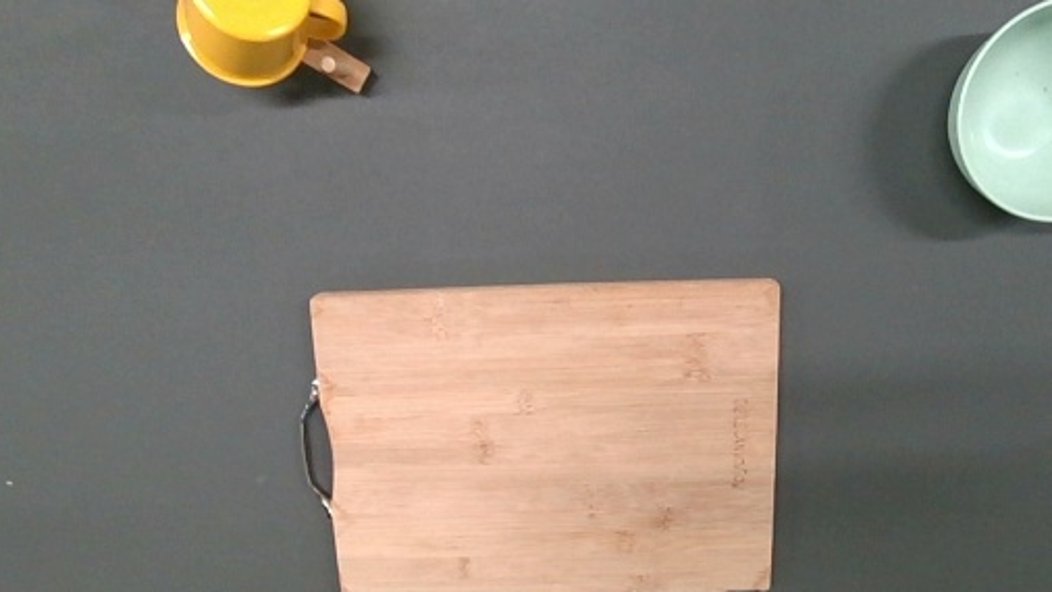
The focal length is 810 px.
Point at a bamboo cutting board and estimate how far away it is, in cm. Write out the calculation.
Position in the image: (558, 437)
Edges: (332, 446), (775, 435)
Span in pixels = sqrt((775 - 332)**2 + (446 - 435)**2) = 443 px
True span ~ 32.4 cm
Depth = focal length * true span / span in pixels = 810 * 32.4 / 443 = 59.2 cm
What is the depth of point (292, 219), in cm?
57.1
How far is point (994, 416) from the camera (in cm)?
58.9
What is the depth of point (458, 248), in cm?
57.2
